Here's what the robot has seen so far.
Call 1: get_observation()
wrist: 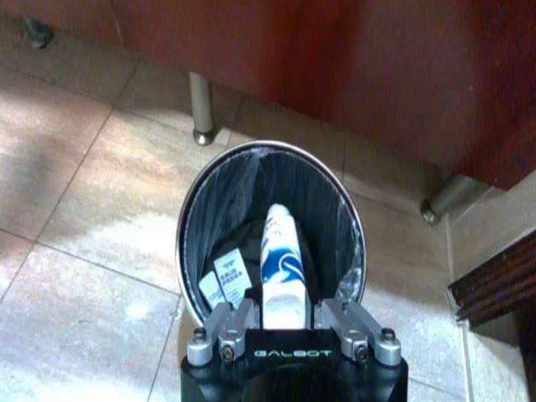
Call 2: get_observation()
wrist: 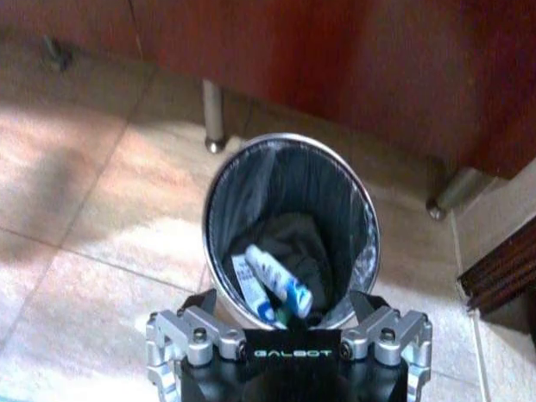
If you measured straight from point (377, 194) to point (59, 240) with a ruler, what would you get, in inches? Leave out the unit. 30.1
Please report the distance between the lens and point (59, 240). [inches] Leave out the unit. 23.8
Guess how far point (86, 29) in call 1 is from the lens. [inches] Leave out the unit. 21.0
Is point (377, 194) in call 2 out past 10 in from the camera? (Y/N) Y
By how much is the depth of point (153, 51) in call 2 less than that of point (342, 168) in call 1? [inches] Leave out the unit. 7.7
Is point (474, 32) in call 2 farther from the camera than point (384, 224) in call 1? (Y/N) N
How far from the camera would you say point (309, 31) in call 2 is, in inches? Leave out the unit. 18.3
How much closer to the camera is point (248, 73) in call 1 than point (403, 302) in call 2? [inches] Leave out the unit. 4.9
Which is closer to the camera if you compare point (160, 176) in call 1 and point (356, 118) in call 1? point (356, 118) in call 1
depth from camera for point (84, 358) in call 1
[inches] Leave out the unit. 19.7
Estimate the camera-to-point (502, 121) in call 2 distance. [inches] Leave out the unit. 19.3
